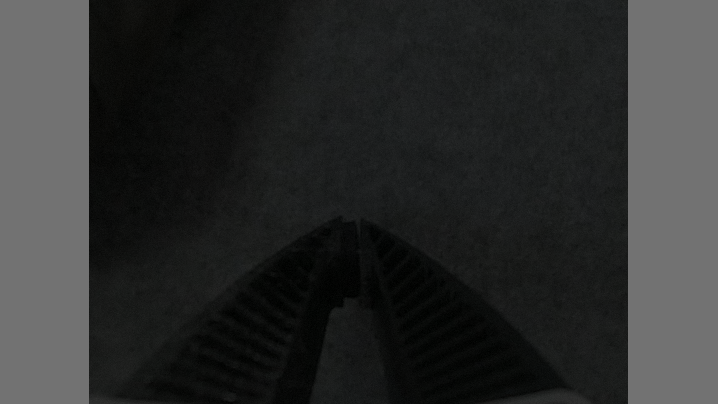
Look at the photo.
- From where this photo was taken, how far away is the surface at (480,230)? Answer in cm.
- 13.9 centimetres
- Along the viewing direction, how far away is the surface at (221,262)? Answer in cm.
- 13.7 centimetres
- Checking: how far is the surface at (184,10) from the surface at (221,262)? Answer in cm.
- 6.2 centimetres
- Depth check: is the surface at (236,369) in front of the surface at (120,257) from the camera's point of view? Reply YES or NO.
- YES
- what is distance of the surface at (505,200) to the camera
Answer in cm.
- 13.9 centimetres
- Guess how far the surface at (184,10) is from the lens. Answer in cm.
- 13.7 centimetres
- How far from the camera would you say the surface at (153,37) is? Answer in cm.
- 12.0 centimetres
